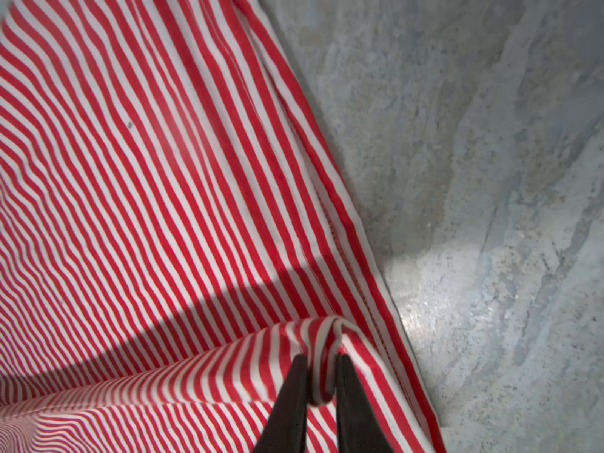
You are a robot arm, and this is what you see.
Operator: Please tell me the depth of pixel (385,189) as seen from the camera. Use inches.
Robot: 4.4
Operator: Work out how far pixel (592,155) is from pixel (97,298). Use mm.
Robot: 277
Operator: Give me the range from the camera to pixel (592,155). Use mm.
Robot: 89
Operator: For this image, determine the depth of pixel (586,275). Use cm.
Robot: 9.8
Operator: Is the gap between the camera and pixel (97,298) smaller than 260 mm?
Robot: Yes
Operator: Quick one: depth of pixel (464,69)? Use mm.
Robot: 94
